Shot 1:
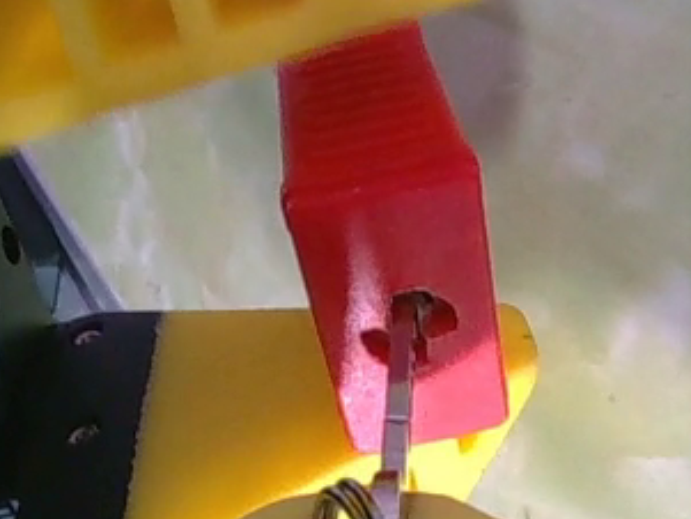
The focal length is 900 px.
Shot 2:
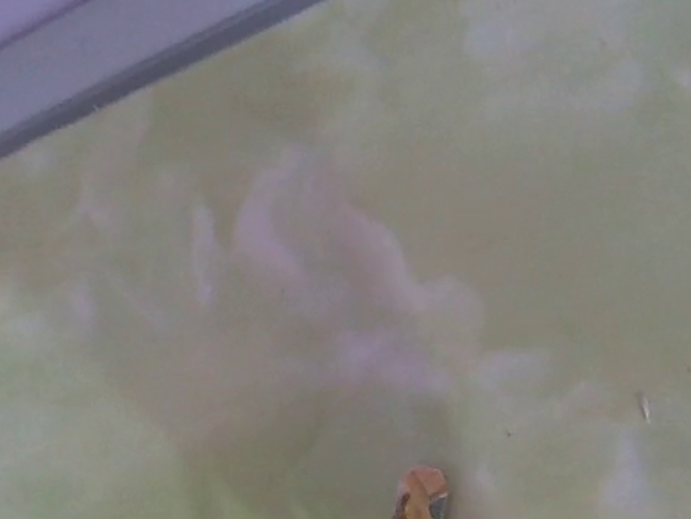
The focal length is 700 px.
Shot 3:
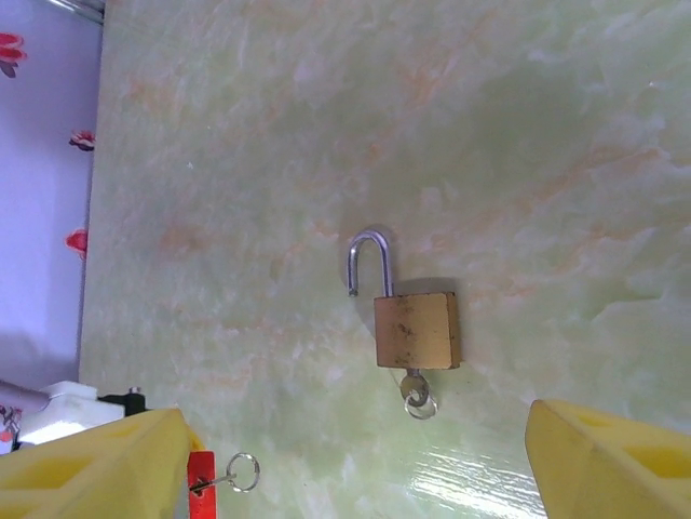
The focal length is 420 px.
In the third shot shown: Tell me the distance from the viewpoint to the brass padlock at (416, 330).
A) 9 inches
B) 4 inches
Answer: A
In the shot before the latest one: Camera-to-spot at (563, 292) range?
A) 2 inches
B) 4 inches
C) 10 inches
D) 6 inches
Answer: B
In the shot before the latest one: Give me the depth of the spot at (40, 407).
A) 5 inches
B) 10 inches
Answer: A
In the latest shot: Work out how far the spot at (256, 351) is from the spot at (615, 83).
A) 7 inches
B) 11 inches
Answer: B
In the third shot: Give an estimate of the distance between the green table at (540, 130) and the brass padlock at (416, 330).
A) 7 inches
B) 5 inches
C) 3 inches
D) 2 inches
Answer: B
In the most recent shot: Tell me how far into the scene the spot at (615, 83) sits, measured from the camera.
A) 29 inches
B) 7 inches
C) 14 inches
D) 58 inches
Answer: B
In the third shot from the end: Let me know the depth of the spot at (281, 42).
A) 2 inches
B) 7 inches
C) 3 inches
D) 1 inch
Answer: C
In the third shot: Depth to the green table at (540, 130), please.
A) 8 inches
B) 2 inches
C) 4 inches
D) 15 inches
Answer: A
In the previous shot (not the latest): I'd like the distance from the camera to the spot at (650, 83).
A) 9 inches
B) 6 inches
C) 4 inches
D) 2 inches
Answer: C
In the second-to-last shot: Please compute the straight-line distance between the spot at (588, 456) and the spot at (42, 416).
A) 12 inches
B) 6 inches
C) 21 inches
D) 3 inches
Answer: D
